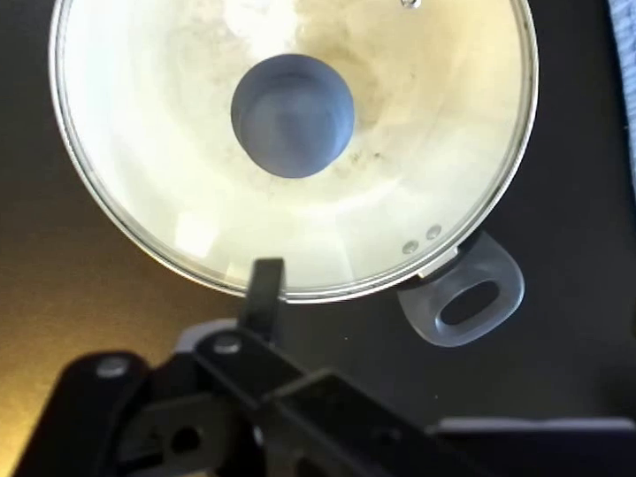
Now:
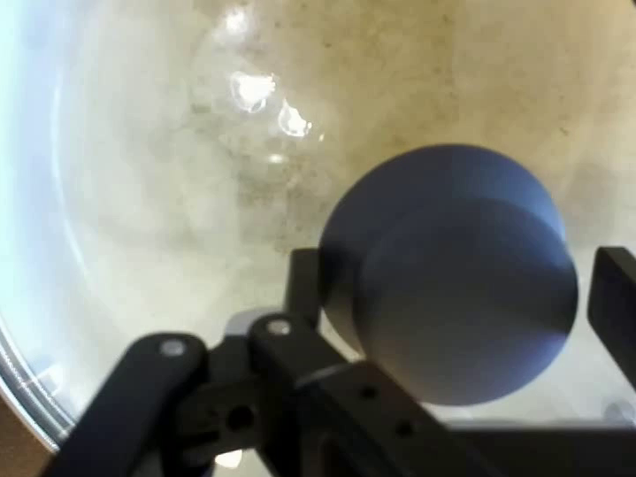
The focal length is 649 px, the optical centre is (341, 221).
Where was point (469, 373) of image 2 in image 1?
[294, 170]
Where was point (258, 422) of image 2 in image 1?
on the gripper
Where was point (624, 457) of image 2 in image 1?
on the gripper
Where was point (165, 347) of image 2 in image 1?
on the gripper
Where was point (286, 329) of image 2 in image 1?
on the gripper
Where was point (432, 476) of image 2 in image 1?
on the gripper
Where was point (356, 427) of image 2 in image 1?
on the gripper
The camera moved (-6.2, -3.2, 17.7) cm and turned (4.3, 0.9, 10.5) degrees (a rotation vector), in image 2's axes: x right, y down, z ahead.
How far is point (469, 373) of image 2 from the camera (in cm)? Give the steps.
In image 1: (294, 170)
Lens distortion: small
Without the rotation = (294, 170) rotated by (-4.3, -0.9, -10.5) degrees = (280, 229)
Parallax in x = 280 - 469 = -189 px
Pixels from centre = 280 - 341 = -61 px
Depth = (focal length * move right - pixels from centre * move ahead) / parallax = (649 * (-6.2) - (-61) * 17.7) / (-189) = (-4023.8 - (-1079.7)) / (-189) = -2944.1 / (-189) = 15.6 cm
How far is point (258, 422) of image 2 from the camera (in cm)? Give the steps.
In image 1: it moves with the camera, so can't triangulate
Estimated depth: about 11.8 cm
